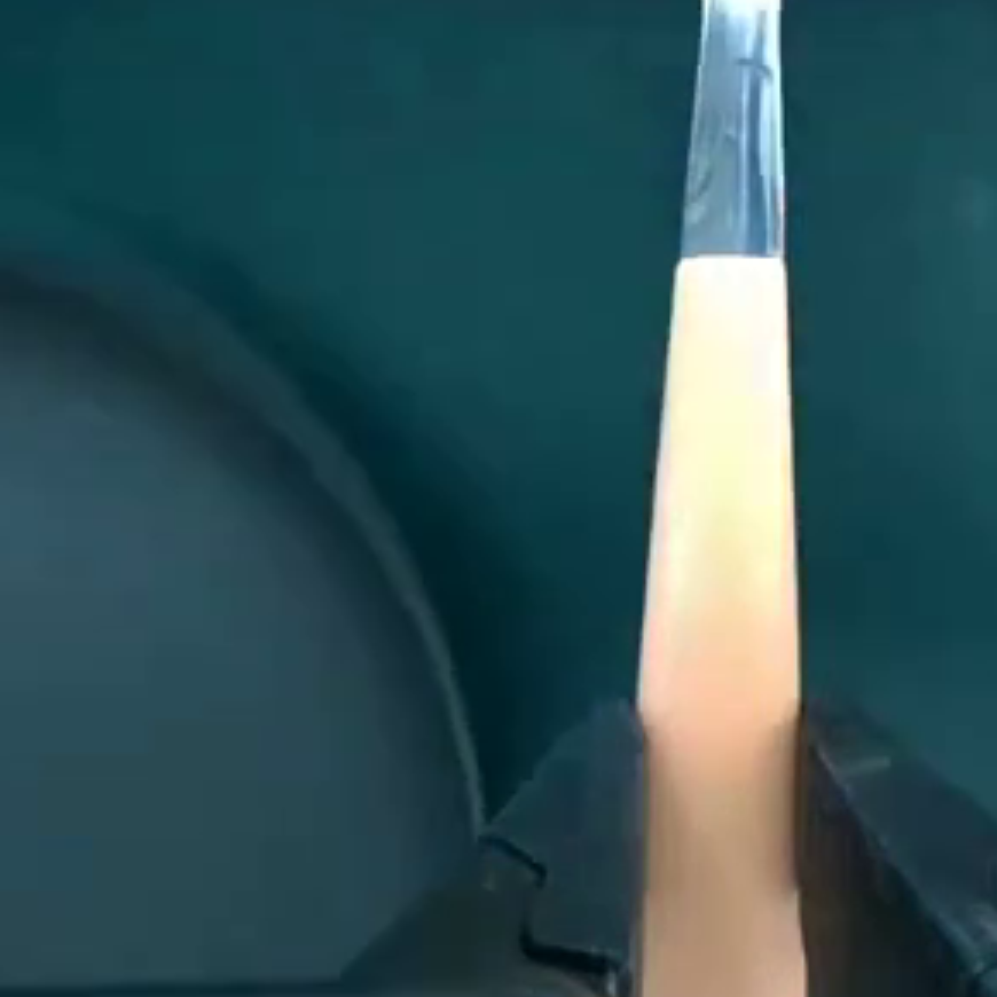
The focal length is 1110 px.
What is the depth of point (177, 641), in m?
0.236
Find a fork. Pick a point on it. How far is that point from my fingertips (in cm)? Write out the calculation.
Where the fingertips would meet: pixel (748, 764), depth ≈ 10.9 cm
Fork: pixel (716, 610), depth ≈ 10.2 cm
Ahead = object depth - fingertip depth = 10.2 - 10.9 = -0.7 cm
Right of the fingertips ≈ -0.4 cm
Down from the fingertips ≈ -1.5 cm
Straight-line distance = sqrt(ahead^2 + right^2 + down^2) = sqrt((-0.7)^2 + (-0.4)^2 + (-1.5)^2) = 1.7 cm
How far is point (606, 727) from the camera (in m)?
0.095
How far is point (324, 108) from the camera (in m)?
0.228
